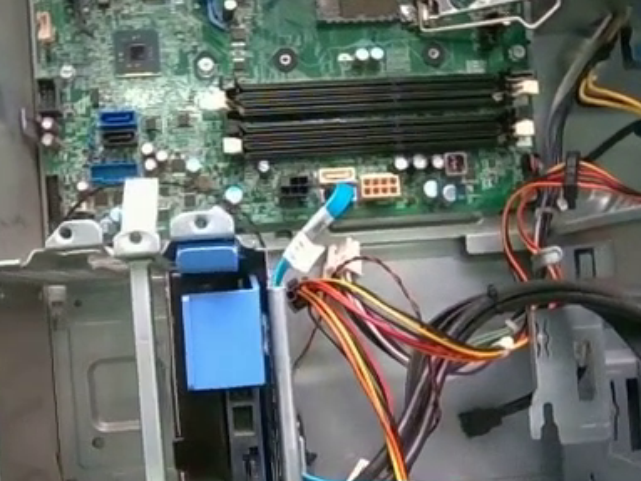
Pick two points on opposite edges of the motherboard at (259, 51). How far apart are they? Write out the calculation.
Real size ~ 24.3 cm
Endpoints: (37, 51), (528, 51)
Size in the image = 528 - 37 = 491 px
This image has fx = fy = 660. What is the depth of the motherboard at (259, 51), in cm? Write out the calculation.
Depth = focal length * real size / size in the image = 660 * 24.3 / 491 = 32.7 cm
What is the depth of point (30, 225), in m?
0.292
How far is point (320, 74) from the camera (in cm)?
32.8
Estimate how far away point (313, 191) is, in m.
0.324
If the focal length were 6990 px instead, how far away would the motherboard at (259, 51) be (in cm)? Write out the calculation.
Depth = focal length * real size / size in the image = 6990 * 24.3 / 491 = 345.9 cm
